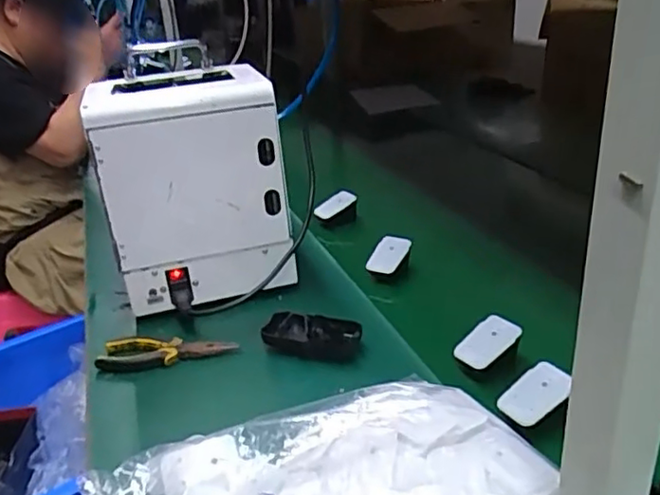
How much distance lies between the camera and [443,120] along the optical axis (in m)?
1.68

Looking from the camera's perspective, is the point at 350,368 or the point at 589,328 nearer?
the point at 589,328

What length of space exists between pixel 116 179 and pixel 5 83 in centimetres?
80.0

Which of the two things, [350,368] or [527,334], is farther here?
[527,334]

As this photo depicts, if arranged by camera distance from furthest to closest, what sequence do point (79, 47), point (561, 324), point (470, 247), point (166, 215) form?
point (79, 47)
point (470, 247)
point (561, 324)
point (166, 215)

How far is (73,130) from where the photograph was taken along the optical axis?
53.88 inches

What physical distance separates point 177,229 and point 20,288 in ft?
2.75

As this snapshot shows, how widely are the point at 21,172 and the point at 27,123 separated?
0.350 feet

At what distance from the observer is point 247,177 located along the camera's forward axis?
0.76 m

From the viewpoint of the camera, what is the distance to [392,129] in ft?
6.38

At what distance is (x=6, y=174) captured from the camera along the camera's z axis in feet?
4.52

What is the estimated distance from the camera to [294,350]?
708 mm

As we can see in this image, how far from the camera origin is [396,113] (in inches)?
71.62

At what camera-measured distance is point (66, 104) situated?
1.37 metres

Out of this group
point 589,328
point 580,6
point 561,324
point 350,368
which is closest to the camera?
point 589,328

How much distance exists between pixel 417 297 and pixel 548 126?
59.0 cm

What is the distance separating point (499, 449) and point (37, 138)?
118.8cm

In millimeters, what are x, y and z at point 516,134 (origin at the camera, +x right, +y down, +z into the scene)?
(420, -255, 1412)

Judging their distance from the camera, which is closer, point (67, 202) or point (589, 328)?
point (589, 328)

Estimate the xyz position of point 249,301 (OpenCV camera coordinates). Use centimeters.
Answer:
(-10.5, 7.0, 82.5)

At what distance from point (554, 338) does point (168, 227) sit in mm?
555

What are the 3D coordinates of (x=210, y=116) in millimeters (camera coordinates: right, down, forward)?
(-133, -147, 707)

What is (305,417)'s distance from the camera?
54.2cm
